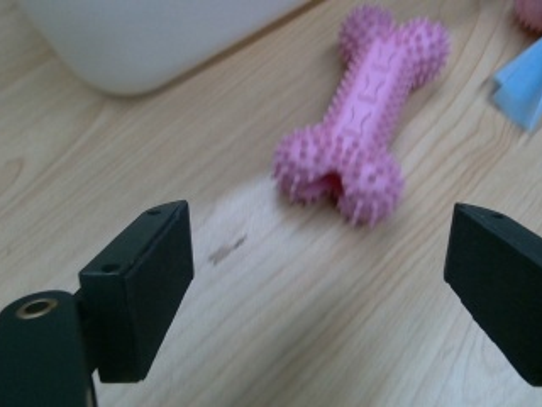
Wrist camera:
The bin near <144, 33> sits 16.3 centimeters from the camera.
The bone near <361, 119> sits 15.9 centimeters from the camera.
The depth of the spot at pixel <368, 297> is 15.5 centimeters.
